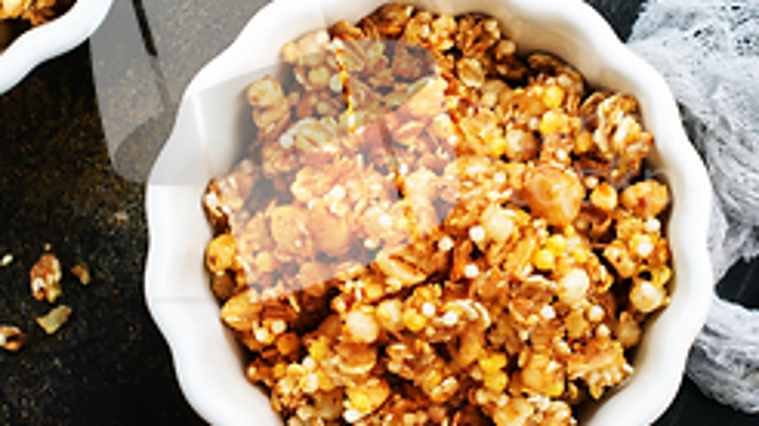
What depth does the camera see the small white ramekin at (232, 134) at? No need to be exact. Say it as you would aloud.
Thirty centimetres.
